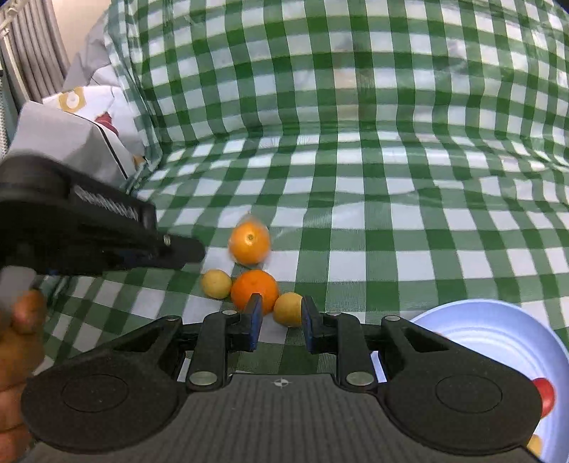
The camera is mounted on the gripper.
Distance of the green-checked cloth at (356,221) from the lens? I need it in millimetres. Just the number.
256

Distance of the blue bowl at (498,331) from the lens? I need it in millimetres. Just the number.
142

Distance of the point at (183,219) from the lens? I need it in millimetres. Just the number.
303

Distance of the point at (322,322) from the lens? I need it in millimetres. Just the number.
101

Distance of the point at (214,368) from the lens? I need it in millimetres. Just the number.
61

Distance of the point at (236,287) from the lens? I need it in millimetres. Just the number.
208

